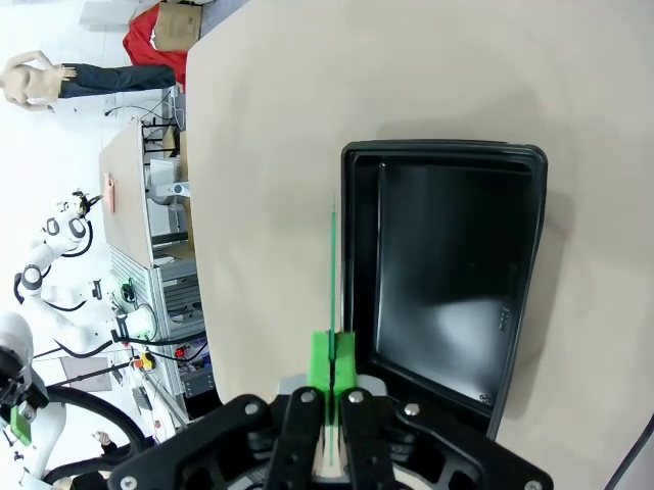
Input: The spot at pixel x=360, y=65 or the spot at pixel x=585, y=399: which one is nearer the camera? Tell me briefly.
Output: The spot at pixel x=585, y=399.
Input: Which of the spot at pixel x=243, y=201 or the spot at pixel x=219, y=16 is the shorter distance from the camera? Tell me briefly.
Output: The spot at pixel x=243, y=201, by the look of it.
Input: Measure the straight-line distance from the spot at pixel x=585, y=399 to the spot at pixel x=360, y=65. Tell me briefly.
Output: It comes to 28.4 cm.
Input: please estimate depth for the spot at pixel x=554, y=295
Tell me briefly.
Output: 18.4 cm or so.
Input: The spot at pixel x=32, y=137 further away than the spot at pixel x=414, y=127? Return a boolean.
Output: True
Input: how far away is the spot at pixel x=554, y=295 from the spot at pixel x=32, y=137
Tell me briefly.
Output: About 319.1 cm, straight-line.
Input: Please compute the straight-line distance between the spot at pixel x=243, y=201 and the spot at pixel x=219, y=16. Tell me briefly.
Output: Straight line: 235.1 cm.
